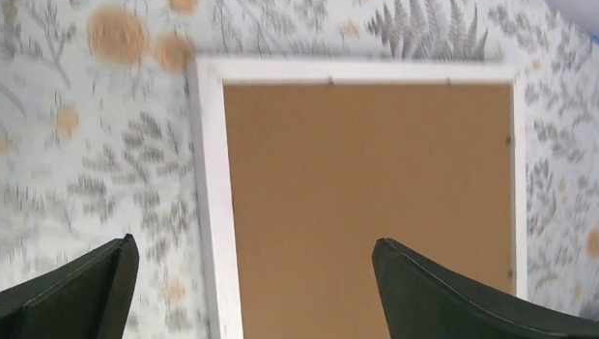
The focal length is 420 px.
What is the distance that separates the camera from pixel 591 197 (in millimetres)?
560

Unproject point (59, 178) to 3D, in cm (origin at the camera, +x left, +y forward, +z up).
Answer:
(15.9, 26.0, -0.6)

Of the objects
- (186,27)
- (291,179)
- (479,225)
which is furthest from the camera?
(479,225)

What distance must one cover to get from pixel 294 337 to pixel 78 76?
25.2 centimetres

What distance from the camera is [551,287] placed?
52.4cm

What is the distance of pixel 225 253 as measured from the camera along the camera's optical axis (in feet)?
0.997

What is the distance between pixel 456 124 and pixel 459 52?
0.076m

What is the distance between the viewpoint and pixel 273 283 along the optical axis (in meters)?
0.322

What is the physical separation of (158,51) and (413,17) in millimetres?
245

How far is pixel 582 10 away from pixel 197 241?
1.638 feet

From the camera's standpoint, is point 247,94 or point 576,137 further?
point 576,137

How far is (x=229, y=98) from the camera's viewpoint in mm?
306

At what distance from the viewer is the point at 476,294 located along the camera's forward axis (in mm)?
93

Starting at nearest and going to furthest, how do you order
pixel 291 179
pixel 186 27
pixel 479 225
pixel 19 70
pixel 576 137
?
pixel 19 70, pixel 186 27, pixel 291 179, pixel 479 225, pixel 576 137

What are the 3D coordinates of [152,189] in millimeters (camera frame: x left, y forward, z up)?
(106, 290, -15)

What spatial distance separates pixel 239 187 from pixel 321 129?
3.43 inches

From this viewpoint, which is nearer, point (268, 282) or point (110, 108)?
point (110, 108)

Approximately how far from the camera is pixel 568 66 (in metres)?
0.529

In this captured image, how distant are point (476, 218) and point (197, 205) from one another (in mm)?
288

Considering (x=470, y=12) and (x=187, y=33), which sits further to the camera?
(x=470, y=12)

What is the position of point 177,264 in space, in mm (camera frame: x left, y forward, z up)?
(91, 300, -71)

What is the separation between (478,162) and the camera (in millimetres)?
438

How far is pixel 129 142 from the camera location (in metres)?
0.283
